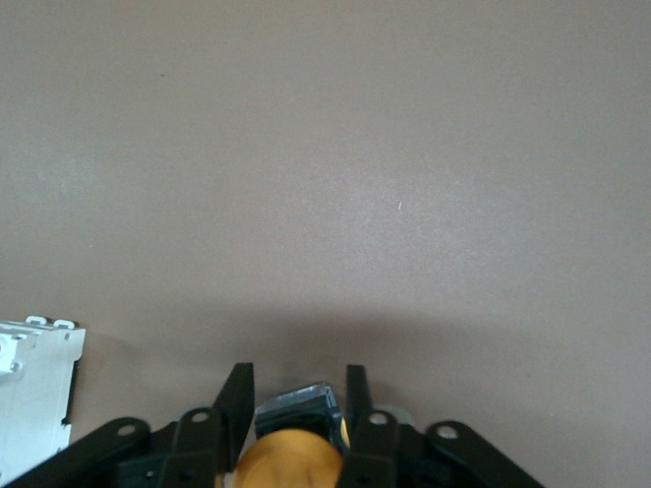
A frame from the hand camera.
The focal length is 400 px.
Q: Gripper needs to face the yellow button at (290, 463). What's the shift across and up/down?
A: It needs 0.1 inches to the left and 0.3 inches down.
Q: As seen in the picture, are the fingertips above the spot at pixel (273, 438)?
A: Yes.
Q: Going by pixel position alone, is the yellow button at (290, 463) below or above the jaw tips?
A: The yellow button at (290, 463) appears below the jaw tips in the image.
